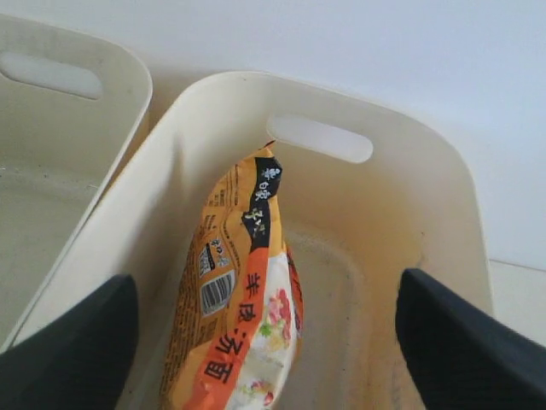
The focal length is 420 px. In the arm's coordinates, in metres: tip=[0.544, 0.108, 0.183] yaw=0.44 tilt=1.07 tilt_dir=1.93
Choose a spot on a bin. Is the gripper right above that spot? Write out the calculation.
Bin: at (368, 213)
Going straight down, the gripper lands at: (241, 373)
Offset right in the picture ~ 0.103 m
Offset up in the picture ~ 0.146 m
Picture right, in the arm's axes = (cos(yaw), sin(yaw)) = (cos(0.44), sin(0.44)) = (0.905, 0.426)
Picture up, in the arm's axes = (-sin(yaw), cos(yaw)) = (-0.426, 0.905)
Move = offset right * picture right + offset up * picture up = 0.103 * (0.905, 0.426) + 0.146 * (-0.426, 0.905) = (0.031, 0.176) m
Goal = tip + move = (0.544, 0.108) + (0.031, 0.176) = (0.575, 0.284) m
Length of the move = sqrt(0.031**2 + 0.176**2) = 0.179 m
Lined up (within 0.02 m)? 0.179 >= 0.02, so no
